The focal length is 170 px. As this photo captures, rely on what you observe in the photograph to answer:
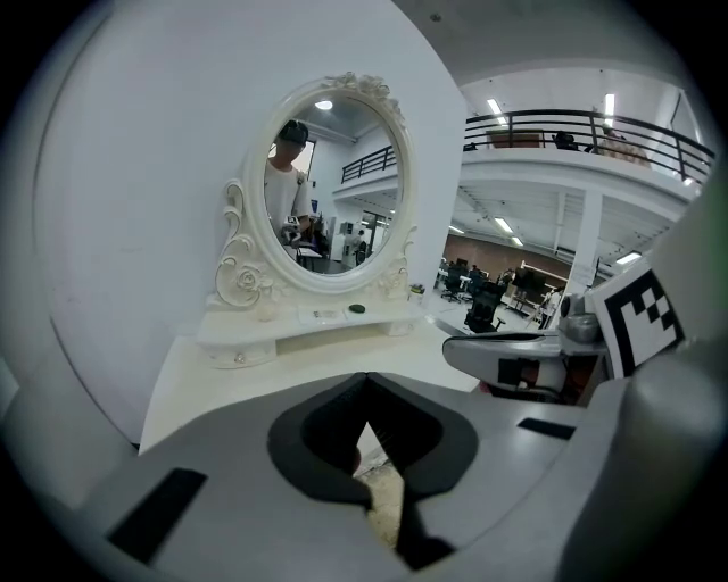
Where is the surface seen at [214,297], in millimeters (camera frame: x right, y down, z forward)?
(-391, 19, 364)

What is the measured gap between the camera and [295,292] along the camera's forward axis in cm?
48.6

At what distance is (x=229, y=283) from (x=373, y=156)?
595.5cm

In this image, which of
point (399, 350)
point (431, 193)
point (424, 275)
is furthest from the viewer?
point (424, 275)

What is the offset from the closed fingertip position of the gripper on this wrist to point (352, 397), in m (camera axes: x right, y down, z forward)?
(-0.015, 0.007, -0.023)

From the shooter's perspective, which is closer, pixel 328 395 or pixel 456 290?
pixel 328 395

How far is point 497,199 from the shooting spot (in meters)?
2.998

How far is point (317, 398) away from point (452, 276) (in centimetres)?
525.5

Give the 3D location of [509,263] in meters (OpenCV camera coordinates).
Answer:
(4.271, -0.792, 4.172)

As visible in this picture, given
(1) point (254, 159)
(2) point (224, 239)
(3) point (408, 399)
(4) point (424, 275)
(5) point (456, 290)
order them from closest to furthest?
(3) point (408, 399) → (1) point (254, 159) → (2) point (224, 239) → (4) point (424, 275) → (5) point (456, 290)

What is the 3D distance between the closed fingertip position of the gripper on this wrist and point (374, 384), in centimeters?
1.7

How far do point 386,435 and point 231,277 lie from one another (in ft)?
1.526

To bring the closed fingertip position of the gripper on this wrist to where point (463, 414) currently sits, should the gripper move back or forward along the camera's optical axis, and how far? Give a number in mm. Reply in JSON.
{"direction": "back", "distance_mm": 53}

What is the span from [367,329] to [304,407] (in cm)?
59.8

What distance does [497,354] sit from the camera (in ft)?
0.360

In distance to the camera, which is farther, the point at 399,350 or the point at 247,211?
the point at 399,350

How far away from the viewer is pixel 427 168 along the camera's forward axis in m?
0.593

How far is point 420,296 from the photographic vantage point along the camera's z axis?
30.02 inches

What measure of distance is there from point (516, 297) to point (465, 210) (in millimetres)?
3127

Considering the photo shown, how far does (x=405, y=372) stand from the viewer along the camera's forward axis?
17.99 inches

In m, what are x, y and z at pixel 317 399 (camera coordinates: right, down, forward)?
(-0.022, 0.052, 0.072)

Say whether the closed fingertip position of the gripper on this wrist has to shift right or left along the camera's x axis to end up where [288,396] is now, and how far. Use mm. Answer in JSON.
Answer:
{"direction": "left", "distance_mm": 45}

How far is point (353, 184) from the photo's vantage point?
5106 mm

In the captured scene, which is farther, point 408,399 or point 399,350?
point 399,350

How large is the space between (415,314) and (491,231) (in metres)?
5.328

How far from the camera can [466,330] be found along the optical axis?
2.837m

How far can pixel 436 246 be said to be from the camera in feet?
2.701
